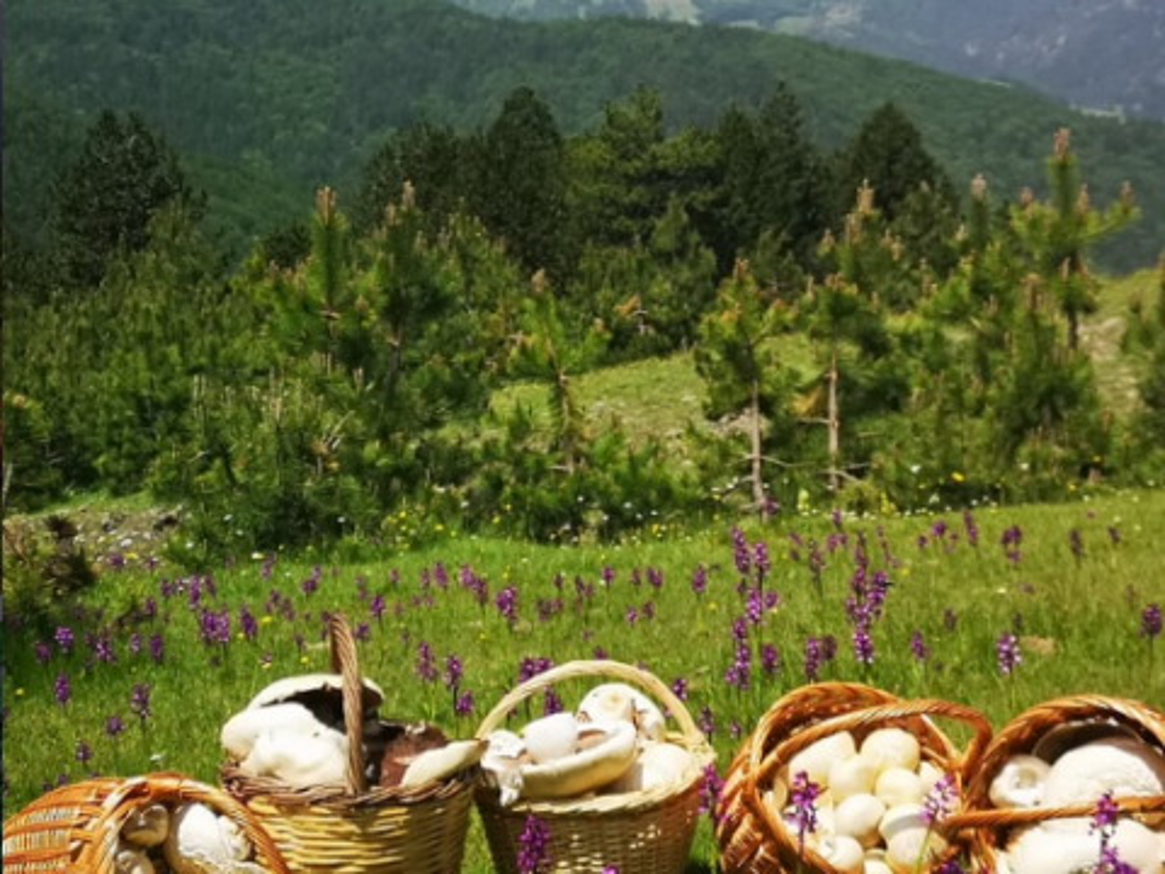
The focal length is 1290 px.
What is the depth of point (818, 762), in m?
4.219
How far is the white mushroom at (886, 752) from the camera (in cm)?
424.2
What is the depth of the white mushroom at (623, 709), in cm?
456.2
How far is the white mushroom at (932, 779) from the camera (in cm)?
421.9
